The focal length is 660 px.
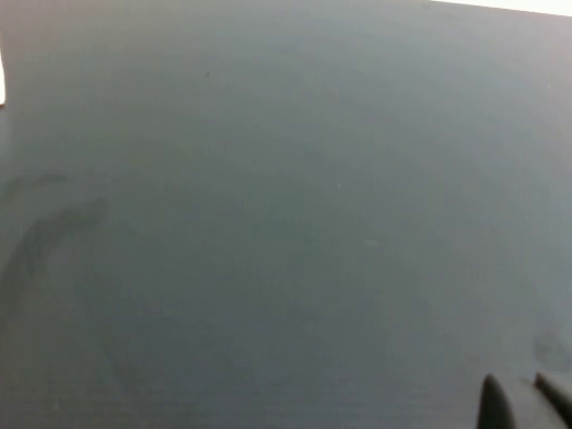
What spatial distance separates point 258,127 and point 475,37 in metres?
0.18

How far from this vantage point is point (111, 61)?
328 mm

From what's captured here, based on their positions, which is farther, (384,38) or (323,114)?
(384,38)

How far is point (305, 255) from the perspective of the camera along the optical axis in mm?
241

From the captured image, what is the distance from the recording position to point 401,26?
0.41m

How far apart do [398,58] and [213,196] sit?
0.559ft

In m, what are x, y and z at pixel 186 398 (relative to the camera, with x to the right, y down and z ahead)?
(-0.028, 0.053, 0.186)

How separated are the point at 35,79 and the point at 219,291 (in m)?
0.15

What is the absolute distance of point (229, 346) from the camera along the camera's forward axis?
0.20m

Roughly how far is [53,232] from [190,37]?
0.17 meters

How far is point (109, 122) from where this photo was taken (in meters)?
0.29

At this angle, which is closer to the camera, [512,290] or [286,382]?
[286,382]

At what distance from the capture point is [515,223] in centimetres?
27.4

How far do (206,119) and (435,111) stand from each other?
0.383ft

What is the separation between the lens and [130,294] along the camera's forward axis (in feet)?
0.70

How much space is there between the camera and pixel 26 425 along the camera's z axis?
17.3 centimetres

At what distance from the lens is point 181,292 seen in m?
0.22

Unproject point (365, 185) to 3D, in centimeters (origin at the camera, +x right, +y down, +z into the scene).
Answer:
(3.4, -1.2, 28.0)

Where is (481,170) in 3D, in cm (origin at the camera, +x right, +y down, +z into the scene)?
(8.7, -2.0, 30.1)

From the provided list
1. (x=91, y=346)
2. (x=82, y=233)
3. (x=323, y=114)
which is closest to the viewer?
(x=91, y=346)

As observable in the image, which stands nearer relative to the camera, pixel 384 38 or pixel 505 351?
pixel 505 351

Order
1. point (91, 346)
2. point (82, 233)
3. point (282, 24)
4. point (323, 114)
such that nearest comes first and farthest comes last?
point (91, 346)
point (82, 233)
point (323, 114)
point (282, 24)

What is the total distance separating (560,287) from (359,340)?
8.6cm
